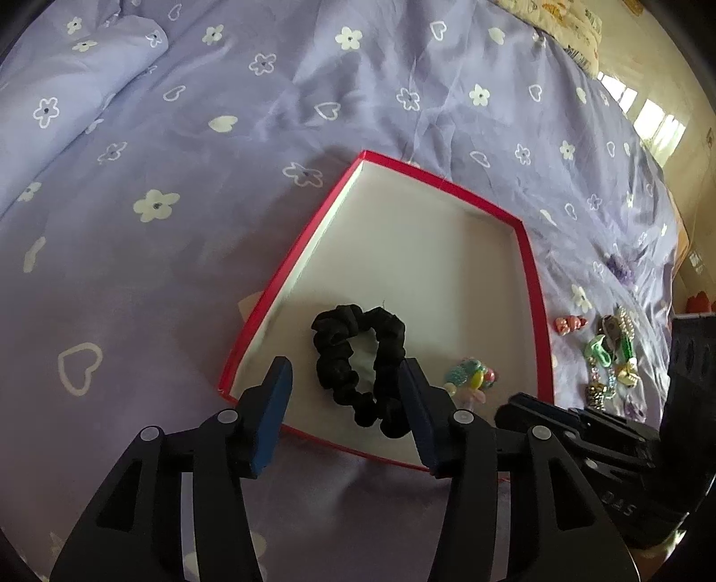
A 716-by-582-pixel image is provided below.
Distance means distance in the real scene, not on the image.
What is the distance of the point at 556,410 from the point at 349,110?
0.40 m

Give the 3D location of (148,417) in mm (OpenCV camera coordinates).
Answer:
(-107, 66, 111)

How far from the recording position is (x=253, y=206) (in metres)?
0.22

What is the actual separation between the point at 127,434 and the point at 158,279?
105 mm

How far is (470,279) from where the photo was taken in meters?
0.24

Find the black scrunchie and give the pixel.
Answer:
(358, 384)

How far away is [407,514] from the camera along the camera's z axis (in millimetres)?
115

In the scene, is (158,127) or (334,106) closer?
(158,127)

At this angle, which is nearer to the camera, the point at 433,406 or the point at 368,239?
the point at 433,406

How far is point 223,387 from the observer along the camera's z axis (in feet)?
0.40

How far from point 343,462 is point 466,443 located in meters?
0.09

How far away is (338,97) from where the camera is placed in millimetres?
322

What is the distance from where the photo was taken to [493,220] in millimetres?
296

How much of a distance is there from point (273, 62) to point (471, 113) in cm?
33.8

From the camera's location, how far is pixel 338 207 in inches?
9.86

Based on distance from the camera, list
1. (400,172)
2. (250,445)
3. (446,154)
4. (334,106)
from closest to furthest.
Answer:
(250,445)
(400,172)
(334,106)
(446,154)

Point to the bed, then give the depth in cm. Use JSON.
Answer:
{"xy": [178, 134], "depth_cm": 24.4}

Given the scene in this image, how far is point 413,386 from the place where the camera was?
97 millimetres

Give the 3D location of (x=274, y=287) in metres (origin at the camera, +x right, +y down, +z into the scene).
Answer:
(-0.043, -0.005, 0.163)

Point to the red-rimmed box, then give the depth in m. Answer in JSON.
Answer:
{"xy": [532, 291], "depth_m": 0.225}
